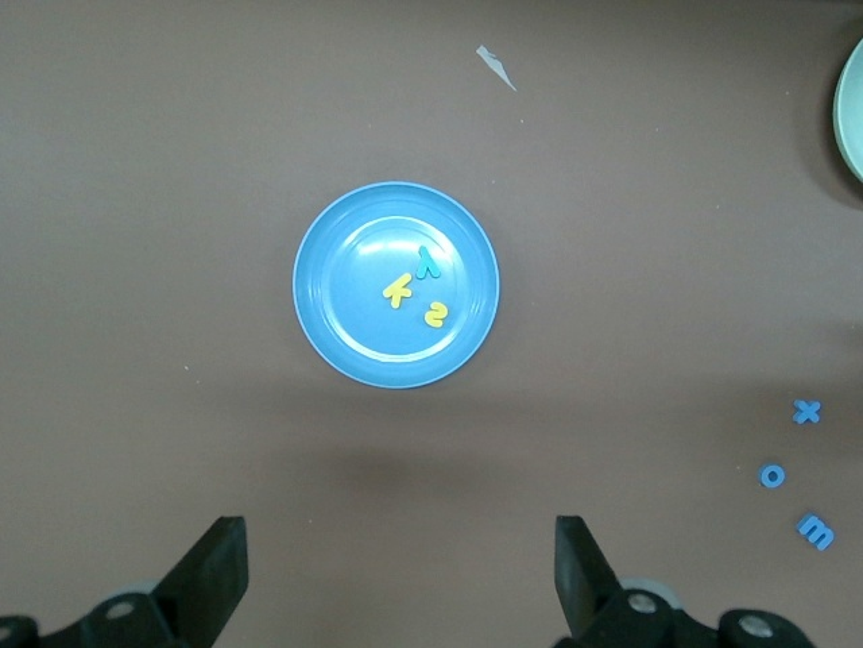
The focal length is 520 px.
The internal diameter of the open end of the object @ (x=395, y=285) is 187 millimeters.
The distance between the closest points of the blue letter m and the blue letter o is 46 millimeters.
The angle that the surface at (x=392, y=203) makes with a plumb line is 71 degrees.
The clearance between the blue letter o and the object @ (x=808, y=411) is 50 millimeters.
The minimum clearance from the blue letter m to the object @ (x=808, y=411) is 100 millimeters.
